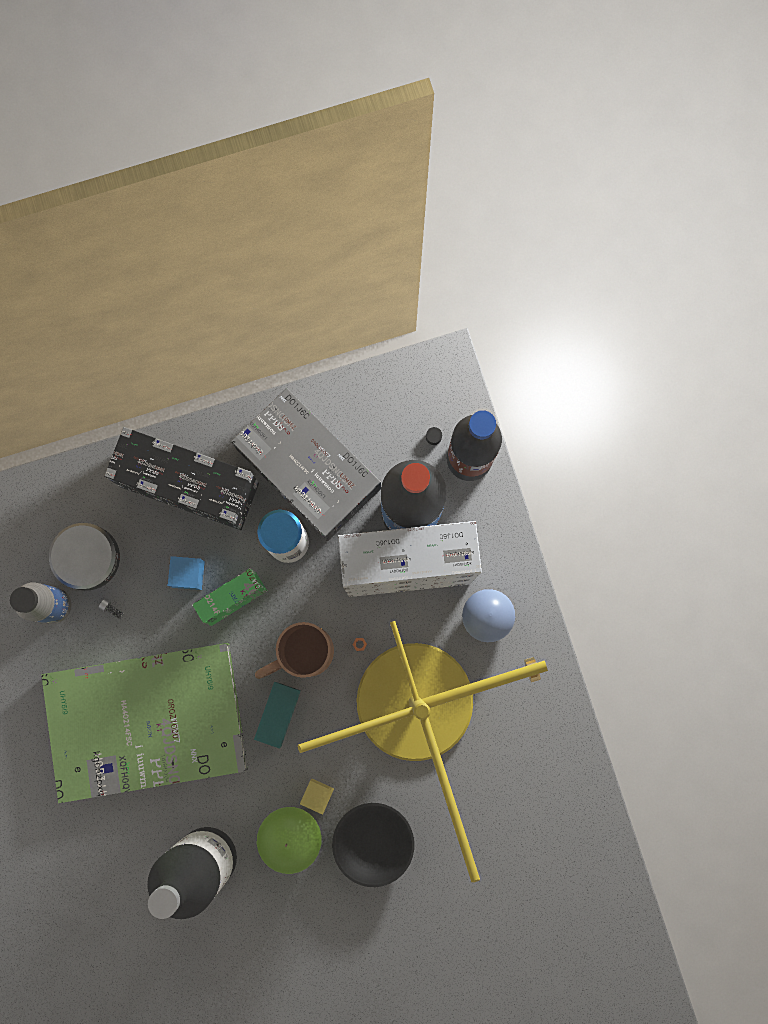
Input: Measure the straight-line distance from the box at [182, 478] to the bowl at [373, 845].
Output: Roughly 52 cm in a straight line.
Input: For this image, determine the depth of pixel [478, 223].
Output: Roughly 240 cm from the viewpoint.
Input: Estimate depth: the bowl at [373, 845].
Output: It's about 153 cm away.
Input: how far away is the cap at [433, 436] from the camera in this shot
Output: Looks like 158 cm.
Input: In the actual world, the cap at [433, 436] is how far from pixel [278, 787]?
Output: 49 cm or so.
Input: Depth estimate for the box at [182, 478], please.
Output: Roughly 150 cm.
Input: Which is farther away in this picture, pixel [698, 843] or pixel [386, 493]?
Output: Pixel [698, 843] is the more distant one.
